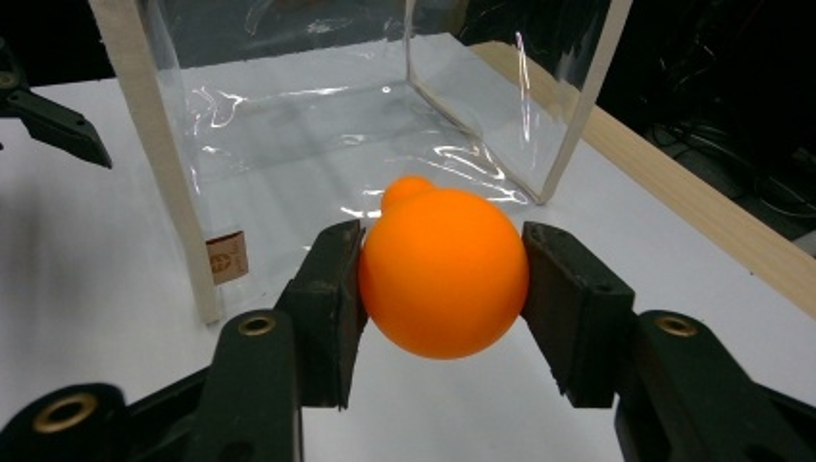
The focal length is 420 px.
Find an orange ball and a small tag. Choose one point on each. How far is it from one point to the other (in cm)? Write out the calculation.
Orange ball: pixel (443, 274), depth ≈ 7.2 cm
Small tag: pixel (228, 245), depth ≈ 19.4 cm
Offset in the image plane ≈ 9.0 cm
Depth offset = 19.4 − 7.2 = 12.2 cm
Total distance = √(offset in the image plane² + depth offset²) = √(9.0² + 12.2²) = 15.2 cm
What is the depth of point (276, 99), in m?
0.38
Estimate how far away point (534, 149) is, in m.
0.35
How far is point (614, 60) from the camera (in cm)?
136.9
